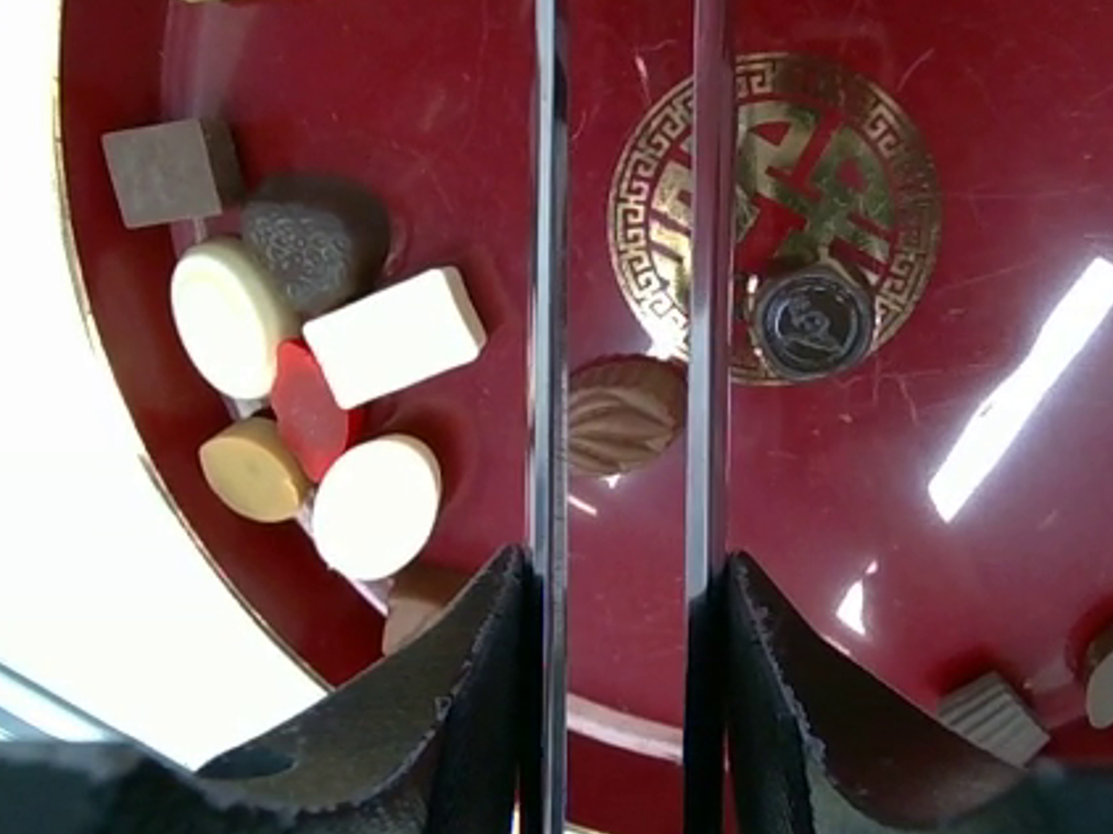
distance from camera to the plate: 20 cm
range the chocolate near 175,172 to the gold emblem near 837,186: 14 cm
